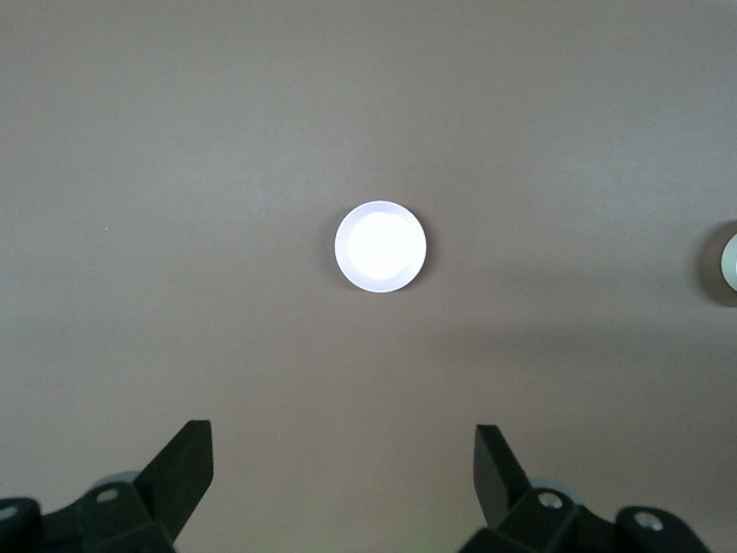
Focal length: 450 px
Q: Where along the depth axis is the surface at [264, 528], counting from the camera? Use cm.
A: 70.2 cm.
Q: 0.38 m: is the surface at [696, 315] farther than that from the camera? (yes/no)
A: Yes.
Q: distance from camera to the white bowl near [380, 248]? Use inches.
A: 24.7 in.
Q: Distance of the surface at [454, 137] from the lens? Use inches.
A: 23.8 in.
